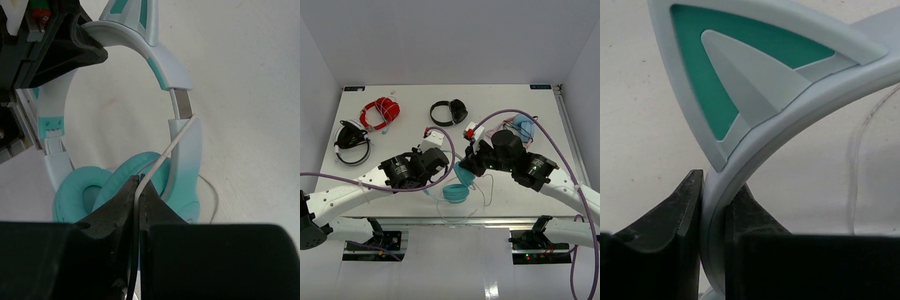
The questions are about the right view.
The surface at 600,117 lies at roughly 14.5 inches from the camera.
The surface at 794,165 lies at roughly 12.8 inches from the camera.
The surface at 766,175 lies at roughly 13.0 inches from the camera.
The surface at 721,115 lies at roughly 3.4 inches from the camera.
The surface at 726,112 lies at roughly 3.4 inches from the camera.
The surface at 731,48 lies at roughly 3.0 inches from the camera.
